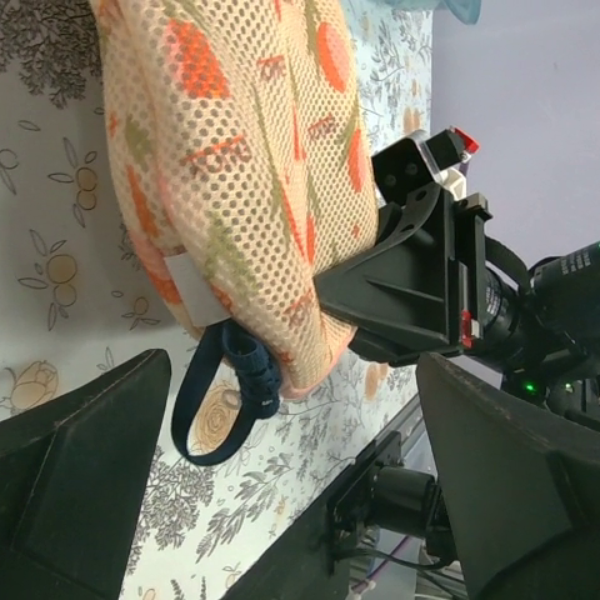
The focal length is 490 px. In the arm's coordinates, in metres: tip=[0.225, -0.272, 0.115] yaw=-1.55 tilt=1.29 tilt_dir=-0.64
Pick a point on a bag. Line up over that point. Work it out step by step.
Bag: at (240, 153)
Going straight down, the gripper lands at: (269, 362)
Error right in the image ≈ -0.022 m
Error up in the image ≈ 0.058 m
Image right, in the arm's axes = (cos(yaw), sin(yaw)) = (cos(-1.55), sin(-1.55)) = (0.021, -1.000)
Image up, in the arm's axes = (-sin(yaw), cos(yaw)) = (1.000, 0.021)
Move = error right · image right + error up · image up = -0.022 · (0.021, -1.000) + 0.058 · (1.000, 0.021) = (0.058, 0.023) m
New position = tip + move = (0.225, -0.272) + (0.058, 0.023) = (0.283, -0.249) m
Length of the move = √(0.058² + 0.023²) = 0.062 m
Lined up before the move (within 0.02 m)? 0.062 ≥ 0.02, so no
